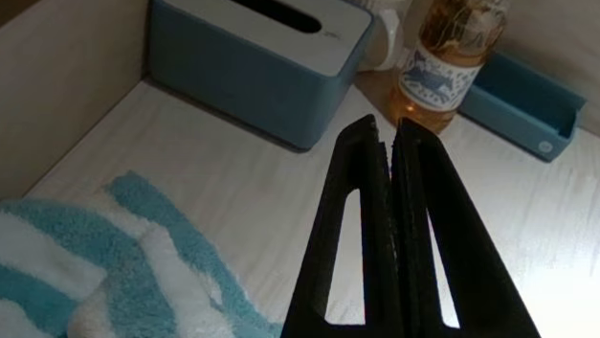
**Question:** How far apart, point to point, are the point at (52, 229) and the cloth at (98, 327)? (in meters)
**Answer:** Approximately 0.111 meters.

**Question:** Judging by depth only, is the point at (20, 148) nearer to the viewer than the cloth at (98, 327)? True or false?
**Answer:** False.

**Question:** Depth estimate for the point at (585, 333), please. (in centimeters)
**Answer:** Approximately 48.7 centimeters.

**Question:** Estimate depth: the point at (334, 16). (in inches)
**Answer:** Approximately 20.7 inches.

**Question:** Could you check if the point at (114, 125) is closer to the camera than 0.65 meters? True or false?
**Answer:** True.

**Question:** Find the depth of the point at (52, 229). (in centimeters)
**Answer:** Approximately 40.9 centimeters.

